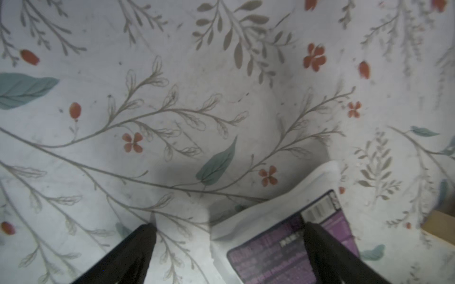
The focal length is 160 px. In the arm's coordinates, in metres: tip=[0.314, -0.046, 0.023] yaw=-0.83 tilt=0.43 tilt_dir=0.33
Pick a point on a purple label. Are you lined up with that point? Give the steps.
Purple label: at (270, 259)
Spot straight below the gripper: (227, 232)
Gap right in the picture ≈ 0.026 m
Gap up in the picture ≈ -0.017 m
Picture right, in the arm's axes = (cos(yaw), sin(yaw)) = (cos(-0.83), sin(-0.83)) = (0.675, -0.738)
Picture up, in the arm's axes = (-sin(yaw), cos(yaw)) = (0.738, 0.675)
Move = gap right * picture right + gap up * picture up = 0.026 * (0.675, -0.738) + (-0.017) * (0.738, 0.675) = (0.005, -0.031) m
New position = tip + move = (0.314, -0.046) + (0.005, -0.031) = (0.319, -0.077) m
Distance to move = sqrt(0.005^2 + (-0.031)^2) = 0.031 m
Lined up (within 0.02 m)? 0.031 >= 0.02, so no
